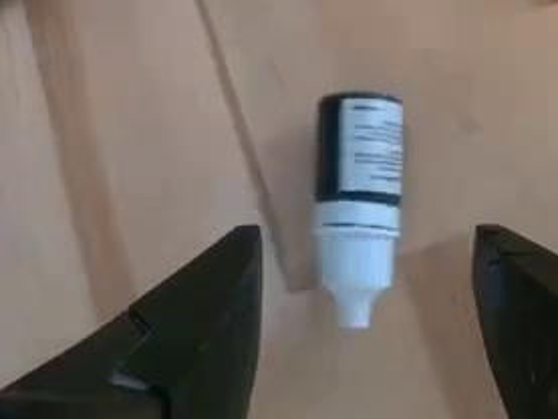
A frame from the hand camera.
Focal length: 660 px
Prompt: What's the distance between the surface at (218, 405) and the surface at (468, 287)? Reply in plain English.
Response: A straight line from the surface at (218, 405) to the surface at (468, 287) would be 8.1 cm long.

Prompt: Does the surface at (192, 69) sit beyond the 8 cm mark from the camera? (yes/no)
Response: yes

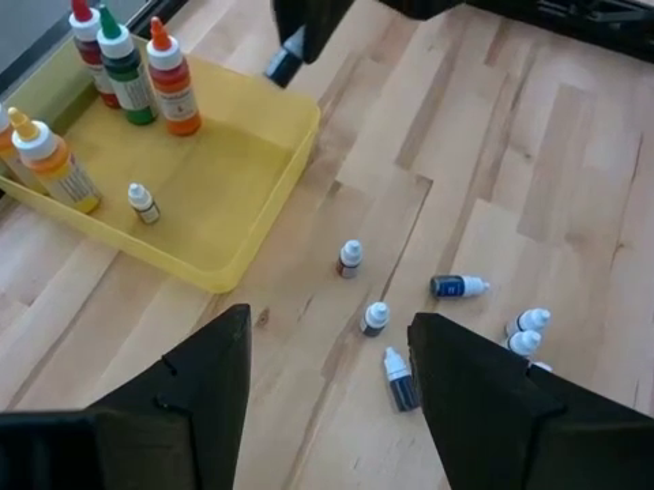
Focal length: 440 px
Prompt: What's the distance between the surface at (42, 392) and the surface at (570, 45)? Reply in plain English.
Response: A straight line from the surface at (42, 392) to the surface at (570, 45) would be 66.2 cm long.

Prompt: Does the surface at (42, 392) sit beyond the 80 cm mark from the camera? (yes/no)
Response: no

